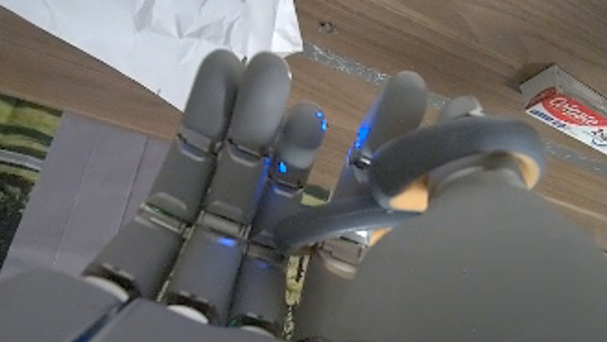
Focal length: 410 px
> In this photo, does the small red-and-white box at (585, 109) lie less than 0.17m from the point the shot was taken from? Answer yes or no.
No.
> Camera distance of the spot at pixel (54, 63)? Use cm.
I'd say 46cm.
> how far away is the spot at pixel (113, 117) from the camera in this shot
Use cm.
Maybe 55cm.
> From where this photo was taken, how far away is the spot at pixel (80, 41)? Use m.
Estimated at 0.38m.
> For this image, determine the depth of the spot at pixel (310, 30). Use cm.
Estimated at 37cm.
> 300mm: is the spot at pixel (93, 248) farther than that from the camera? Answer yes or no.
Yes.
